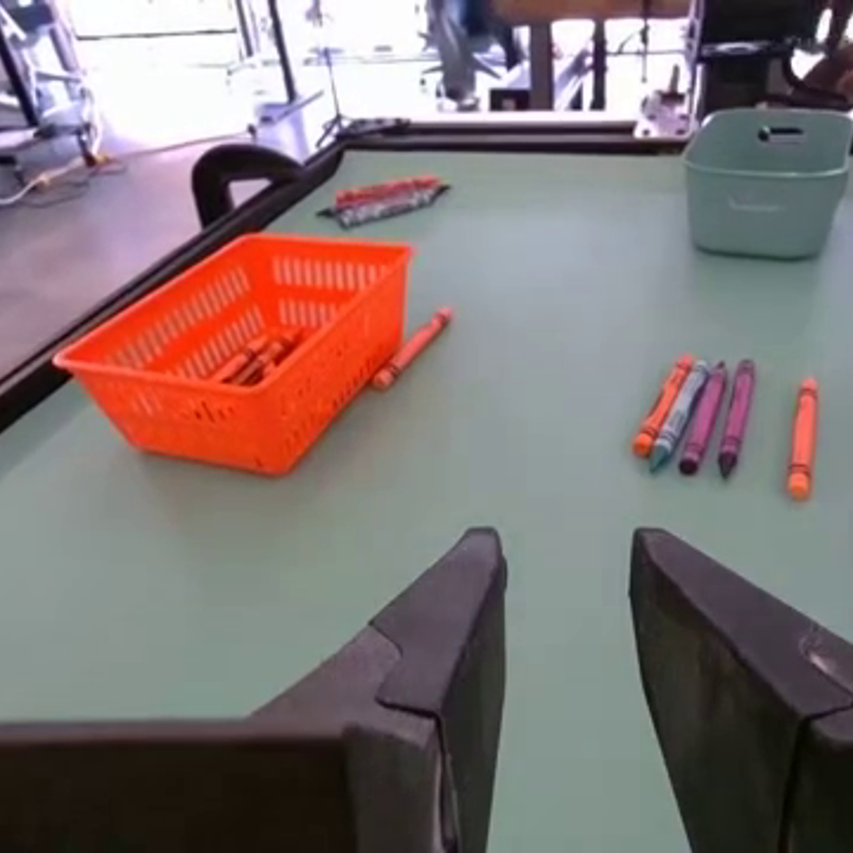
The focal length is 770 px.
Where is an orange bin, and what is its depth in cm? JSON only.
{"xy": [316, 285], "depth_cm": 43.8}
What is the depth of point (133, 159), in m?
3.134
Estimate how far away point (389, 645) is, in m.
0.071
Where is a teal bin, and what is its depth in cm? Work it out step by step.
Location: (742, 188)
Endpoints: (688, 183), (844, 183)
Size in pixels = 844 − 688 = 156 px
True size ≈ 9.2 cm
Depth = focal length × true size / size in pixels = 770 × 9.2 / 156 = 45.4 cm
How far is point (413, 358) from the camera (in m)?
0.425
